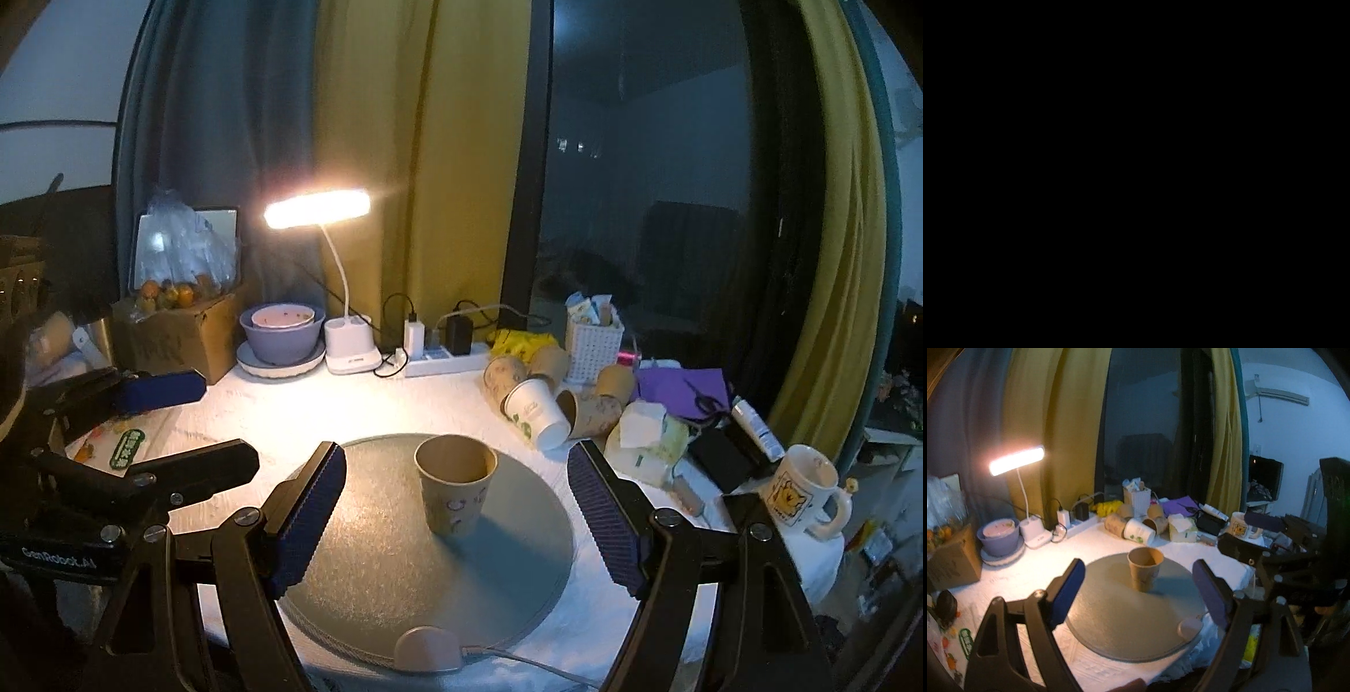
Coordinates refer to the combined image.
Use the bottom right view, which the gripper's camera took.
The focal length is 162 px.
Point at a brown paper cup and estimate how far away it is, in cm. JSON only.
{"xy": [1145, 569], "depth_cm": 29.6}
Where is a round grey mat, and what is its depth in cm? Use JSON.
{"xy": [1112, 628], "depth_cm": 24.6}
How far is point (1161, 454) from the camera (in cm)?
107.4
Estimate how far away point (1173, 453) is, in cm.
119.9
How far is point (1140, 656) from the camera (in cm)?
19.5
